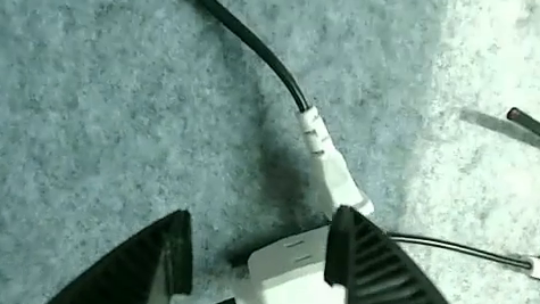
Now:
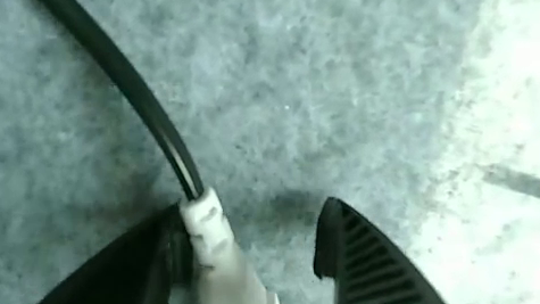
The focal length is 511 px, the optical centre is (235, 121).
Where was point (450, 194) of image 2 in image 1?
[441, 128]
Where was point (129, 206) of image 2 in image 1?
[244, 142]
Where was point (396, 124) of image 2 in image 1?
[407, 80]
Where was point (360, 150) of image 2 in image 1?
[388, 98]
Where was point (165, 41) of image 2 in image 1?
[274, 28]
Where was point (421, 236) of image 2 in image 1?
[426, 160]
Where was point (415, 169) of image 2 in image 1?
[419, 112]
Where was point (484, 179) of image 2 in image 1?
[460, 117]
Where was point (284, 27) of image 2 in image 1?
[342, 19]
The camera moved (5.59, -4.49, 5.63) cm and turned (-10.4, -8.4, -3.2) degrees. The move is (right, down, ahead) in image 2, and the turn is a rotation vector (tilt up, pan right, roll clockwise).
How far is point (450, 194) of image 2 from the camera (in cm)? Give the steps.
In image 1: (441, 128)
Lens distortion: small
Without the rotation = (441, 128) rotated by (10.4, 8.4, 3.2) degrees = (540, 46)
Parallax in y = 46 - 194 = -148 px
Pixels from centre = 46 - 121 = -75 px
Depth = (focal length × move down - pixels from centre × move ahead) / parallax = (511 × (-4.49) - (-75) × 5.63) / (-148) = (-2294.39 - (-422.25)) / (-148) = -1872.14 / (-148) = 12.6 cm
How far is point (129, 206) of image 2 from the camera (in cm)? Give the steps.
In image 1: (244, 142)
Lens distortion: small
Without the rotation = (244, 142) rotated by (10.4, 8.4, 3.2) degrees = (322, 51)
Parallax in x = 322 - 129 = 193 px
Pixels from centre = 322 - 235 = 87 px
Depth = (focal length × move right - pixels from centre × move ahead) / parallax = (511 × 5.59 - 87 × 5.63) / 193 = (2856.49 - 489.81) / 193 = 2366.68 / 193 = 12.3 cm
